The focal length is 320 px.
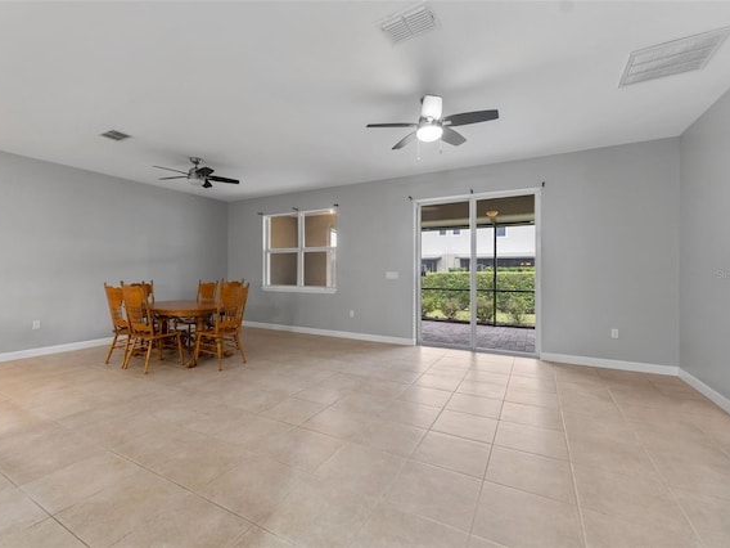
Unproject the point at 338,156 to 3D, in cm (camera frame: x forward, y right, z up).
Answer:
(439, -37, 161)

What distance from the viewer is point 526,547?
144cm

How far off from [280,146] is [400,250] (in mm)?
2479

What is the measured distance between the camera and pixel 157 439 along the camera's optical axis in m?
2.22

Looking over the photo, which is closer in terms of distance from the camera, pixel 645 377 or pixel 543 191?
pixel 645 377

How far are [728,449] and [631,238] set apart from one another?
2532 mm

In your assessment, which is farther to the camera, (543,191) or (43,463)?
(543,191)

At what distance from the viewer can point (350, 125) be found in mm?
3429

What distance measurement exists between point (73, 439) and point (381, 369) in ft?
9.37

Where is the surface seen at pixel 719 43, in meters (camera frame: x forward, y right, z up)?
(2.28, 2.38, 1.56)

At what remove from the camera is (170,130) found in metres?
3.50

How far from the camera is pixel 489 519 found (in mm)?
1598

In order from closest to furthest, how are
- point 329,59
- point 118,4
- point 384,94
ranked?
point 118,4, point 329,59, point 384,94

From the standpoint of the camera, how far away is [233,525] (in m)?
1.49

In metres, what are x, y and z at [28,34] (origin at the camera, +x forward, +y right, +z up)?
(2.00, -2.21, 1.57)

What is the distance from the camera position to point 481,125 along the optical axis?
3.48 metres

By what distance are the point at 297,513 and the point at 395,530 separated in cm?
48

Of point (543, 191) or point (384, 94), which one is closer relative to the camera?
point (384, 94)

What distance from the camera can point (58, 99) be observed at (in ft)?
9.18

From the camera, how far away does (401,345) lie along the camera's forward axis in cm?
527

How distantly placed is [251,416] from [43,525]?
1308mm

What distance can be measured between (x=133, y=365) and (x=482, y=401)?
4.11 meters

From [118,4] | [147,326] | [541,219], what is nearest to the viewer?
[118,4]
